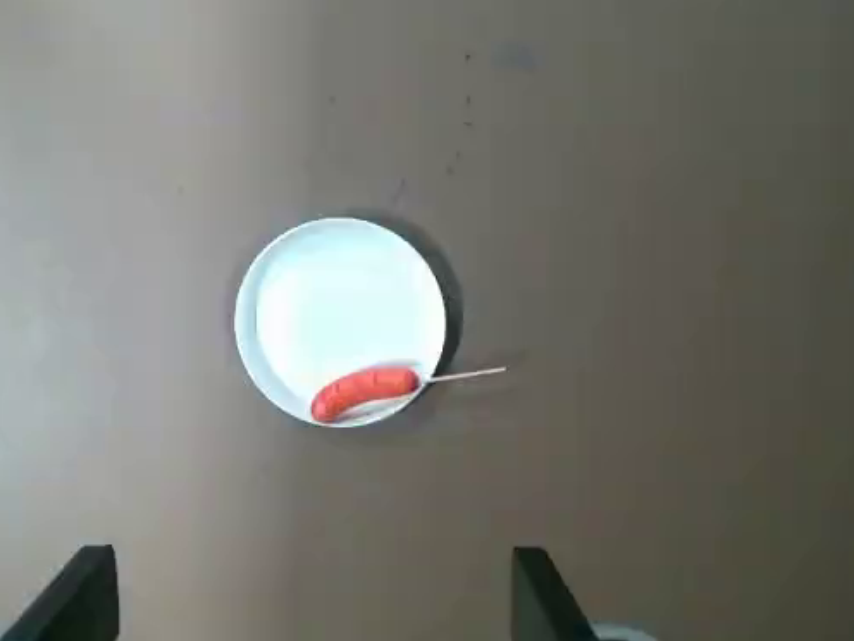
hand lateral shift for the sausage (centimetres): right: 3
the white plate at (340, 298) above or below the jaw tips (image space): above
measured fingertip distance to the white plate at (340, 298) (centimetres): 44
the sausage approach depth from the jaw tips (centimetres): 42
